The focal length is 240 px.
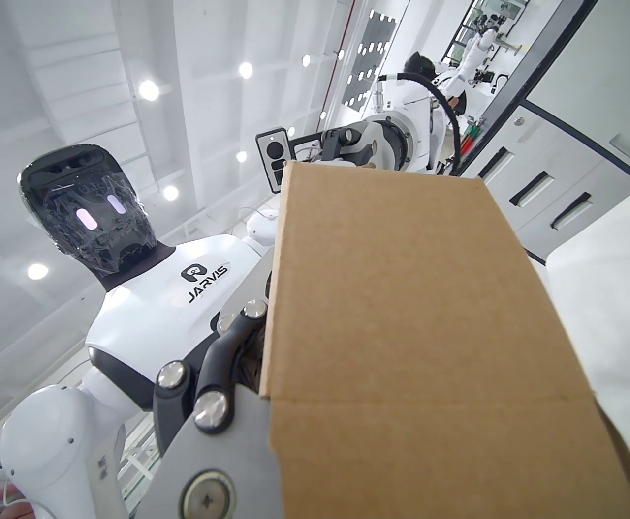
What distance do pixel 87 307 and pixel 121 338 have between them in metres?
5.128

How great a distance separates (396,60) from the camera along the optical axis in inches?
220.05

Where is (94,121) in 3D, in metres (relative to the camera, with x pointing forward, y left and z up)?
(3.304, 3.026, 1.930)

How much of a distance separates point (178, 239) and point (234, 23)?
4.020 m

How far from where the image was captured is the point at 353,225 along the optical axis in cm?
7.9

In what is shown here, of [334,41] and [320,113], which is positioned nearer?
[334,41]

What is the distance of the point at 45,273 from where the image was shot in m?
3.312

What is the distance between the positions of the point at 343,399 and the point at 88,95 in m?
4.821

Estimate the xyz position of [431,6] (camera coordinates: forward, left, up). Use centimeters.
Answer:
(470.0, -286.6, 546.6)

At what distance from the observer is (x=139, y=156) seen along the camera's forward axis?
12.943 feet

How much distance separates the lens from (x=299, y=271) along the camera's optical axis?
0.227 feet

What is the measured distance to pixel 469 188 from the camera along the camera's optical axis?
0.089 metres

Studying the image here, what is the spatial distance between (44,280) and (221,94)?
4148mm

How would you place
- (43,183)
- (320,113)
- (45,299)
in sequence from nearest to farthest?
1. (43,183)
2. (45,299)
3. (320,113)

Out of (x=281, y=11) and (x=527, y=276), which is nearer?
(x=527, y=276)

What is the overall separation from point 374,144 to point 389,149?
30 mm

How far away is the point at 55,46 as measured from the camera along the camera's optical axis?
2.559m

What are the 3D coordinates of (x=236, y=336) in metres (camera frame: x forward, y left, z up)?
(0.077, 0.022, -0.027)

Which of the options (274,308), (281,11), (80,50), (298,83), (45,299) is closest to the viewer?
(274,308)

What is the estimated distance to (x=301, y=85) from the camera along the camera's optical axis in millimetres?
5673

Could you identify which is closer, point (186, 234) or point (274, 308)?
point (274, 308)

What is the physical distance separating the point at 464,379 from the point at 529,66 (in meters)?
0.967

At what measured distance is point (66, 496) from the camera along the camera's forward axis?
0.221 m
